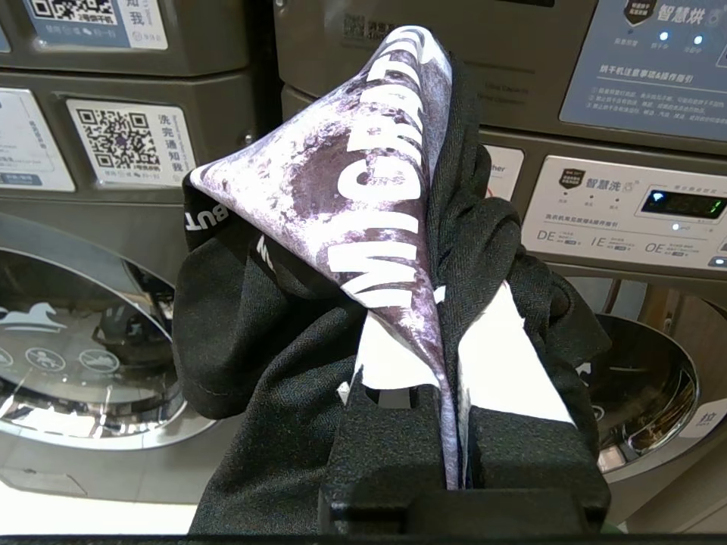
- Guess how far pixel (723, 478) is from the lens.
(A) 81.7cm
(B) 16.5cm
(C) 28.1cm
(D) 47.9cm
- (A) 81.7cm
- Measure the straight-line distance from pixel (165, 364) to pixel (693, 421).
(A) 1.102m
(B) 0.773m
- (B) 0.773m
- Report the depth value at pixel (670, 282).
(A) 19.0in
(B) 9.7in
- (A) 19.0in
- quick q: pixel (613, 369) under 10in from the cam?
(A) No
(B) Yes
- (A) No
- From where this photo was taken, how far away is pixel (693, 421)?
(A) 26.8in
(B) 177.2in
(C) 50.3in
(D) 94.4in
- (A) 26.8in
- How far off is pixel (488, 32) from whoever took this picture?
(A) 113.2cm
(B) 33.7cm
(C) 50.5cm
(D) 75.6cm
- (B) 33.7cm
